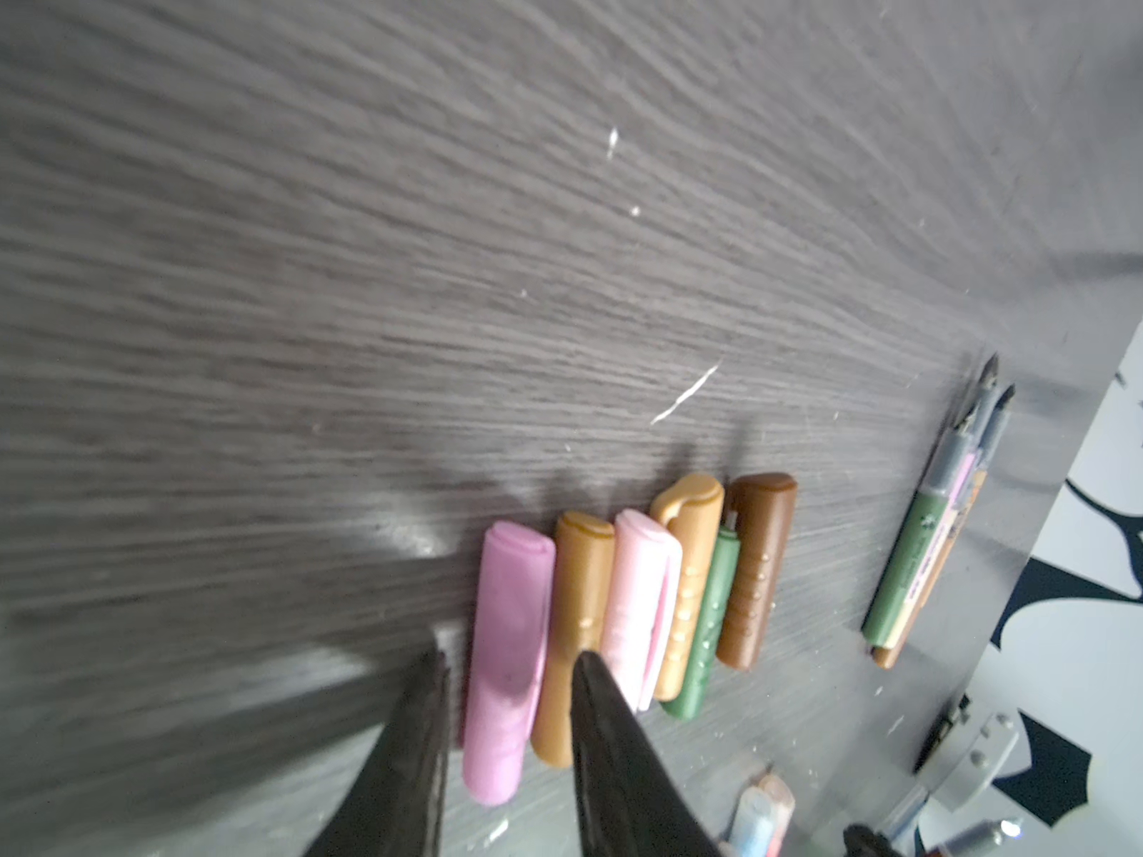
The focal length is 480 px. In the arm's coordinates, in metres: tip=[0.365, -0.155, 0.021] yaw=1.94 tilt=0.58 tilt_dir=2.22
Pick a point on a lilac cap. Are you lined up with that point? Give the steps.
Lilac cap: pixel (510, 593)
Where the gripper would land: (503, 686)
Error right in the image ≈ 0.002 m
Error up in the image ≈ 0.020 m
Image right, in the arm's axes = (cos(yaw), sin(yaw)) = (cos(1.94), sin(1.94)) = (-0.361, 0.933)
Image up, in the arm's axes = (-sin(yaw), cos(yaw)) = (-0.933, -0.361)
Move = error right × image right + error up × image up = 0.002 × (-0.361, 0.933) + 0.020 × (-0.933, -0.361) = (-0.019, -0.005) m
New position = tip + move = (0.365, -0.155) + (-0.019, -0.005) = (0.346, -0.160) m
Length of the move = √((-0.019)² + (-0.005)²) = 0.01965 m
Lined up (within 0.02 m)? 0.01965 < 0.02, so yes
